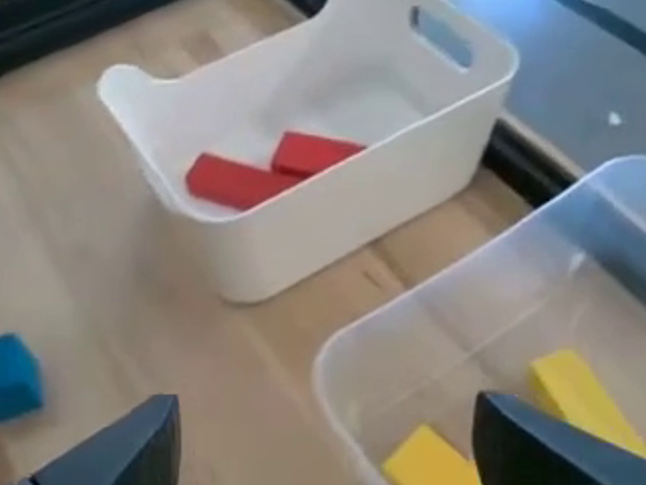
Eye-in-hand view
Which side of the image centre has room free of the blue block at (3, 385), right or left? right
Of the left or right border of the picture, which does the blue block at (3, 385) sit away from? right
